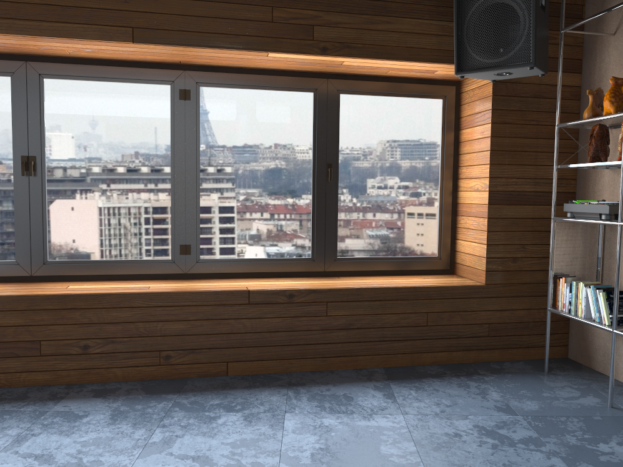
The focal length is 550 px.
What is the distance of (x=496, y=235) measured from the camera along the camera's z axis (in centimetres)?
368

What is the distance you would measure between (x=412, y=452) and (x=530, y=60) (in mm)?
2082

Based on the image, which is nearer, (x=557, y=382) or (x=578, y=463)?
(x=578, y=463)

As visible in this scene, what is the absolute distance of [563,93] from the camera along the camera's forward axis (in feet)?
12.2

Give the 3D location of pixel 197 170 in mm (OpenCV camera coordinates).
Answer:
(-765, -425, 3716)

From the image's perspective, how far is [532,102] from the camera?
366 centimetres

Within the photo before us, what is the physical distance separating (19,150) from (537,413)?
339cm

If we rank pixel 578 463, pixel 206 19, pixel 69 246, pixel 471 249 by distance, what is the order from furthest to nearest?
pixel 471 249 → pixel 69 246 → pixel 206 19 → pixel 578 463

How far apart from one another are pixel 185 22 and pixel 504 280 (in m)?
2.59

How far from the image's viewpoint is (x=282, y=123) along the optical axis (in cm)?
381

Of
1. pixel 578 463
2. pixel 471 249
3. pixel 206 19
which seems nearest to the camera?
pixel 578 463

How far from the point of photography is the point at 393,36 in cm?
344

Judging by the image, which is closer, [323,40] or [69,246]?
[323,40]

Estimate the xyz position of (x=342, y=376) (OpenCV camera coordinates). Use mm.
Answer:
(192, 881, 3403)

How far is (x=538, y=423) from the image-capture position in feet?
8.99

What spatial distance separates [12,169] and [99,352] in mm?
1298

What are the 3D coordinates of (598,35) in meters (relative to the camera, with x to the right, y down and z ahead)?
(1.85, -1.28, 3.56)

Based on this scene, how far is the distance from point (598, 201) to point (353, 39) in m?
1.79

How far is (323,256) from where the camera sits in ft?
12.9

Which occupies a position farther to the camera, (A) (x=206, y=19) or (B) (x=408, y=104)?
(B) (x=408, y=104)

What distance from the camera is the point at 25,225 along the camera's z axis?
3.52m

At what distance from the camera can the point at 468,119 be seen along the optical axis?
12.8ft

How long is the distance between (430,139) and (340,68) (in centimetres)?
86
